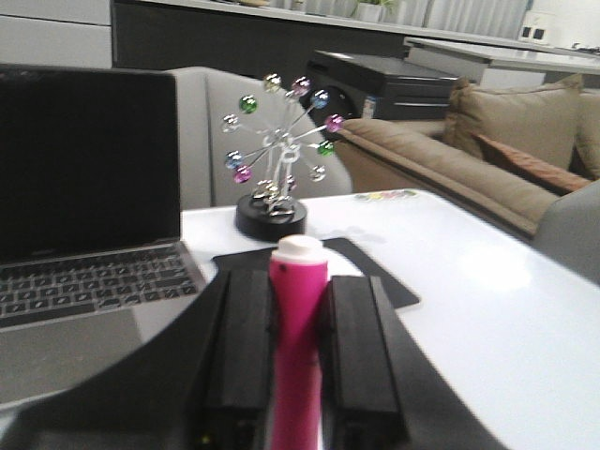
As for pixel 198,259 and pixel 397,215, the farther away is pixel 397,215.
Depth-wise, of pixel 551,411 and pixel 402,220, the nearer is pixel 551,411.
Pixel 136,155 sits 528 millimetres from the camera.
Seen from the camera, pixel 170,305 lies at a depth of 464 millimetres.
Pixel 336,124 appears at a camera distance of 635 millimetres.
